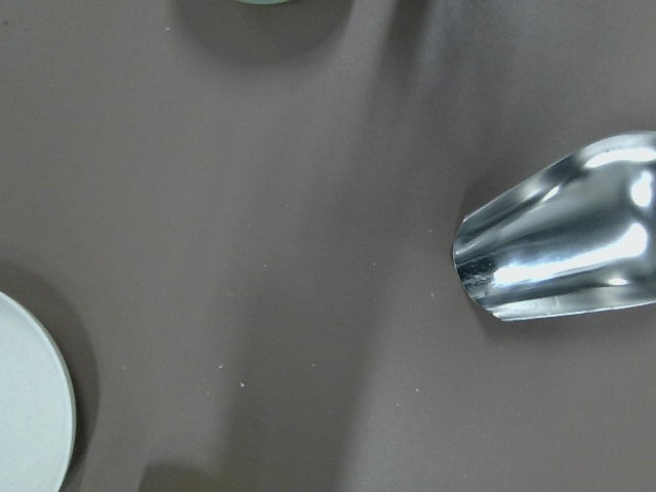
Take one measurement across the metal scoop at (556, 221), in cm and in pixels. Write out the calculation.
True size ~ 9.1 cm
Edges: (550, 165), (568, 314)
Size in the image = sqrt((568 - 550)**2 + (314 - 165)**2) = 150 px
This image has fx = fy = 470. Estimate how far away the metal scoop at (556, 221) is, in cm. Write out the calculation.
Depth = focal length * true size / size in the image = 470 * 9.1 / 150 = 28.5 cm
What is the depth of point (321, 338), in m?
0.320
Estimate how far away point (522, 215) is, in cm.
29.5
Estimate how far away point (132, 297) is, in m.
0.338
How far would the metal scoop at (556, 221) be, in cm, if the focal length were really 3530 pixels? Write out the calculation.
Depth = focal length * true size / size in the image = 3530 * 9.1 / 150 = 214.2 cm
